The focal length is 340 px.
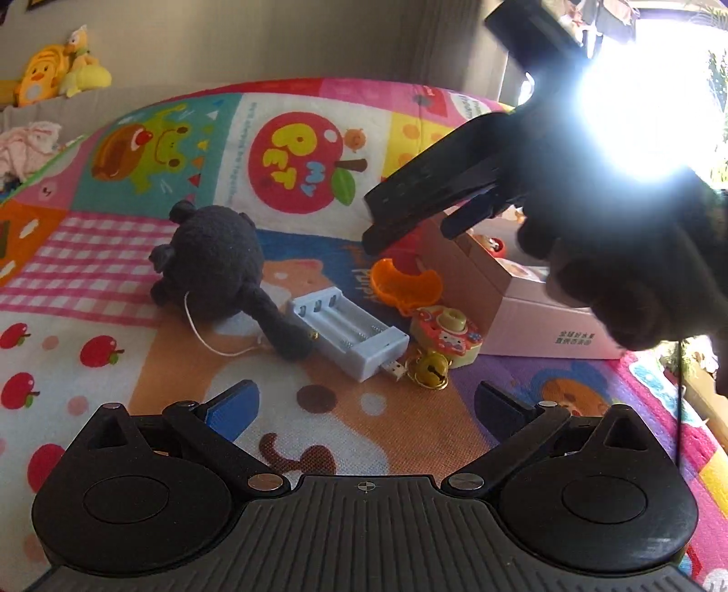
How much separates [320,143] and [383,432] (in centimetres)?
34.3

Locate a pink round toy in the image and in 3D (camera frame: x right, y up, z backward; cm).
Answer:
[446,337], at (5.7, -2.5, -22.9)

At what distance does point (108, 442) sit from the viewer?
69 mm

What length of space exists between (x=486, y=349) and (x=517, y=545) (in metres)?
0.218

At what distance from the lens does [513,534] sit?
1.74 inches

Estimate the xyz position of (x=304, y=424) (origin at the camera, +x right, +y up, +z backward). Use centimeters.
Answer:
(-3.1, -6.4, -16.7)

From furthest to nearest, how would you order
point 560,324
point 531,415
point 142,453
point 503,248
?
point 503,248 → point 560,324 → point 531,415 → point 142,453

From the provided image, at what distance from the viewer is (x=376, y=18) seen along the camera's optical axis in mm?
917

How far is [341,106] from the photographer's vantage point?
0.388 metres

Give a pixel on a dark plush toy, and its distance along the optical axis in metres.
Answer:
[214, 260], 0.191 metres

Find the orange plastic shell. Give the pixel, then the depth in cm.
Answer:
(405, 283), 27.9 cm

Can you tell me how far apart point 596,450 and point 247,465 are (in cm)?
8.2

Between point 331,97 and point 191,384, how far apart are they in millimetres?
387

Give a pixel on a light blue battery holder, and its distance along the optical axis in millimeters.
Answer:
(351, 333), 230 millimeters

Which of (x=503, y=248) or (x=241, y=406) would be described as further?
(x=503, y=248)

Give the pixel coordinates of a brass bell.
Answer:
(430, 371)

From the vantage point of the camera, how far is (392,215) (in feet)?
0.543

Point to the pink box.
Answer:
[537, 328]

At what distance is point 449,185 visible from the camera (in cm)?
14.6

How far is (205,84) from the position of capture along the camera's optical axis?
80.9 cm

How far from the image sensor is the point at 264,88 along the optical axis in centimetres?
38.0

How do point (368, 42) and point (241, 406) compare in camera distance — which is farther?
point (368, 42)

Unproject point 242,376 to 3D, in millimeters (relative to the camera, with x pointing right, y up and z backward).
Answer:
(-71, -44, -185)
